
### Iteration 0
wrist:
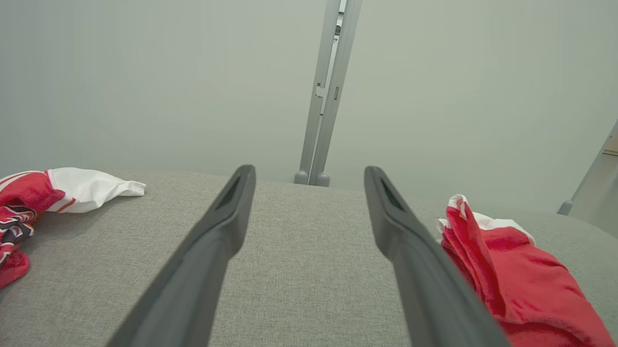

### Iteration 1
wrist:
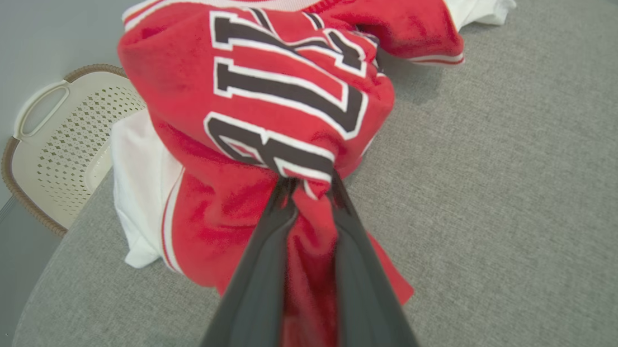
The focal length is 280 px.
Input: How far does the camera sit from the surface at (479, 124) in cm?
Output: Around 16.9 cm
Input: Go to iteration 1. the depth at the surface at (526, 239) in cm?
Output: Around 14.9 cm
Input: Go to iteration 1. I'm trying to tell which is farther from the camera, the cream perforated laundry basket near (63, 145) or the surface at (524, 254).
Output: The cream perforated laundry basket near (63, 145)
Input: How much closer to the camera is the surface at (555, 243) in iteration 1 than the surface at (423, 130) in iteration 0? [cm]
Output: 66.5 cm
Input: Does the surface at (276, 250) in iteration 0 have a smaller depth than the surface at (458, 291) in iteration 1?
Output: No
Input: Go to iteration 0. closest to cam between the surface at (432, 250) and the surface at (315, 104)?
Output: The surface at (432, 250)
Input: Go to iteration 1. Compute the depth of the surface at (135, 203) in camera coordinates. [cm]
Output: Around 15.2 cm
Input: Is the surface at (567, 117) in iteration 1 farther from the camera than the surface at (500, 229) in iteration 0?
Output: No
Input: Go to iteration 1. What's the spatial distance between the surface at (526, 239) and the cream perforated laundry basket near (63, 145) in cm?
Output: Around 64.8 cm
